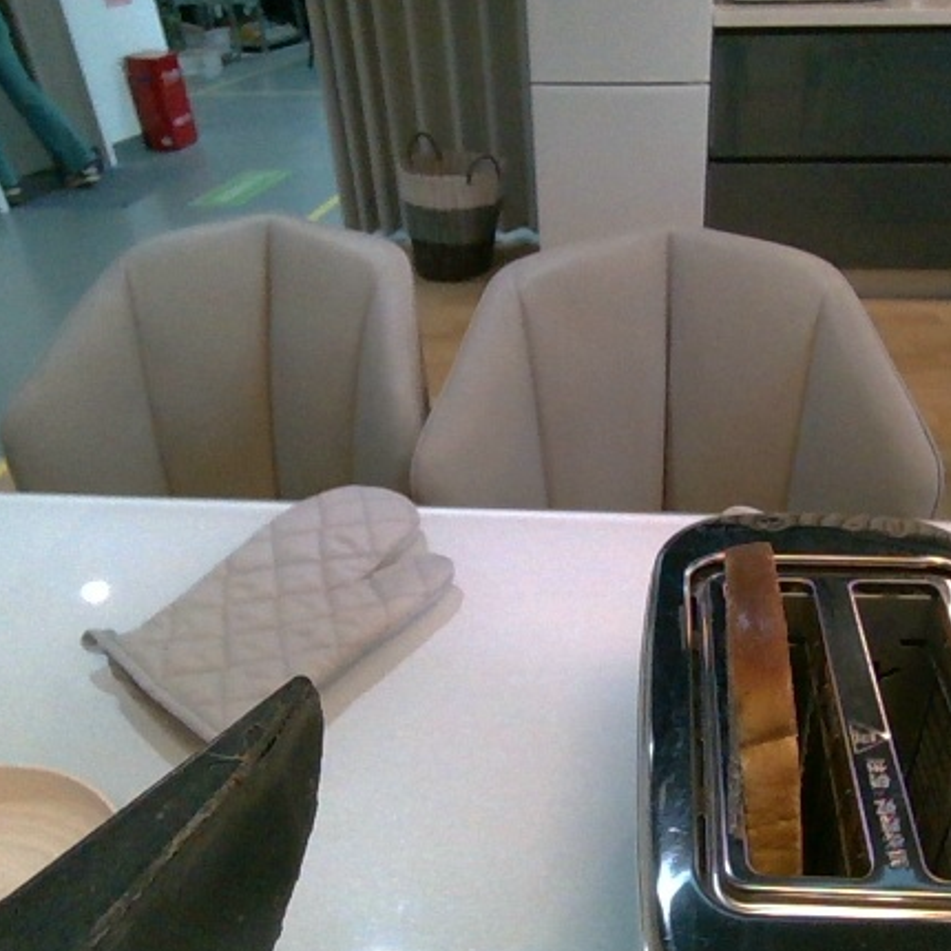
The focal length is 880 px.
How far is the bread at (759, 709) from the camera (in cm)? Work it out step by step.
Real size ≈ 2.0 cm
Opposite edges: (733, 712), (795, 707)
Size in the image = √((795 − 733)² + (712 − 707)²) = 62 px
Depth = focal length × real size / size in the image = 880 × 2.0 / 62 = 28.4 cm
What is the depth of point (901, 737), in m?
0.403
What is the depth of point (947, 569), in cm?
38.4
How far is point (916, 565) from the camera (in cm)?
38.7
